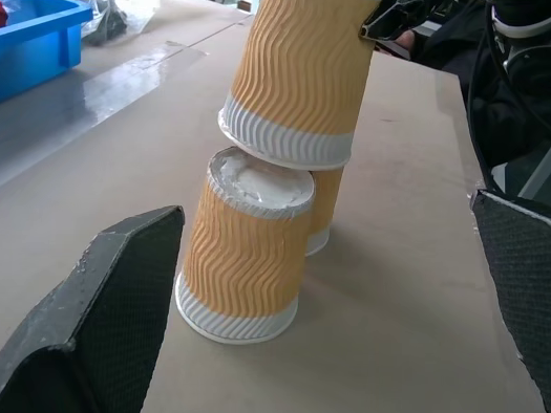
range to pixel 170,287 (cm) = 9.3
larger camera distance pixel 171,9 or pixel 196,299 = pixel 171,9
pixel 145,321 or pixel 129,28 in front = pixel 145,321
